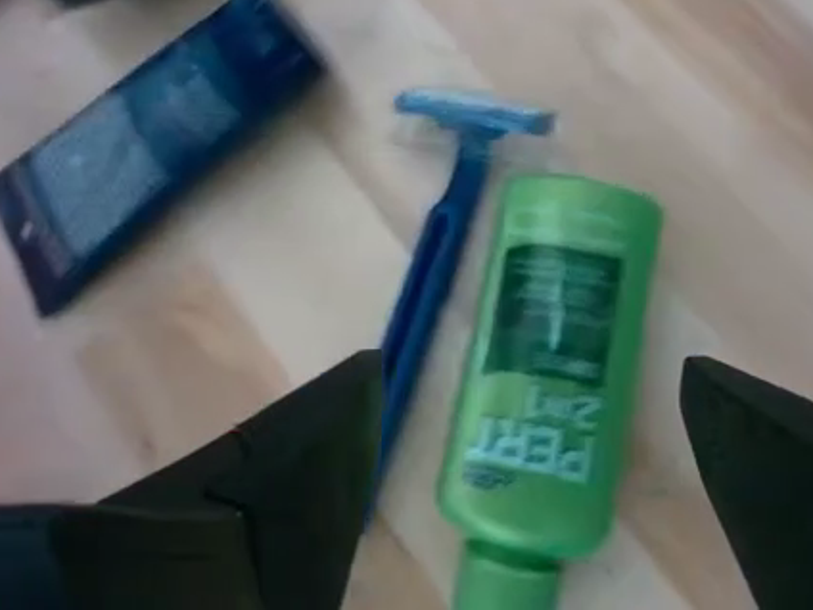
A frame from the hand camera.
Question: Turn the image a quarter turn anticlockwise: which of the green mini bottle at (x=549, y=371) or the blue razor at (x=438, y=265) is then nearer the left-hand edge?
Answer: the blue razor

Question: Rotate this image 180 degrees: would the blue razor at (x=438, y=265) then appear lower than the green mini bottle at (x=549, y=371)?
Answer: yes

